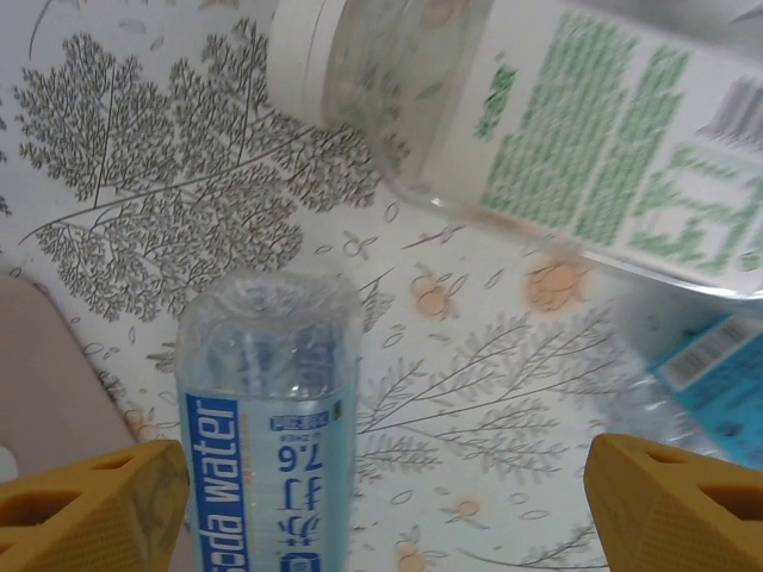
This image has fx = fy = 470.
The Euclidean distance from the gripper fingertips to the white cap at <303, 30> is 103 mm.
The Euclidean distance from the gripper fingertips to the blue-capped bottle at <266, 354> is 61 mm.
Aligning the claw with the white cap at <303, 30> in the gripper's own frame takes 21 mm left and 79 mm up.
